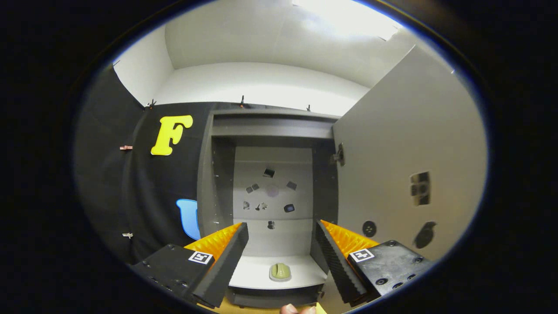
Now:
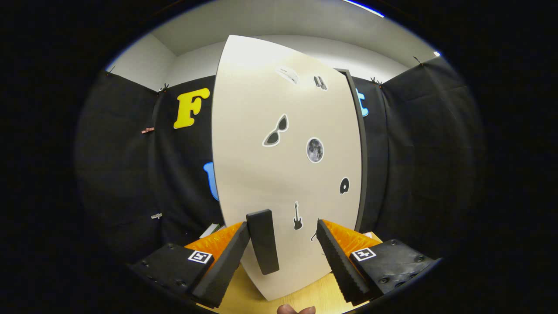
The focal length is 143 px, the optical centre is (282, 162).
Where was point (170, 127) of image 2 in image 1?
[147, 151]
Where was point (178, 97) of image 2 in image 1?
[161, 120]
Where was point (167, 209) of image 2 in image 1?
[138, 232]
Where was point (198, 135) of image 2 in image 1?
[174, 168]
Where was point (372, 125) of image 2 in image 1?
hidden
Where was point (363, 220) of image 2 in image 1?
hidden
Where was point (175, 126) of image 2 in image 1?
[152, 152]
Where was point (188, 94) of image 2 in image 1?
[171, 118]
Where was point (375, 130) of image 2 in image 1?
hidden
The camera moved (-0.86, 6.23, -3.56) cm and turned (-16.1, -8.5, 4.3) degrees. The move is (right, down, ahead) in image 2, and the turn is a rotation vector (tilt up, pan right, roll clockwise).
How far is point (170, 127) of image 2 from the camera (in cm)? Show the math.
Same point in image 1: (147, 151)
Lens distortion: too large to triangulate
Depth: about 68.5 cm
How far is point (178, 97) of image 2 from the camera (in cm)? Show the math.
Same point in image 1: (161, 120)
Lens distortion: too large to triangulate
Depth: about 68.2 cm
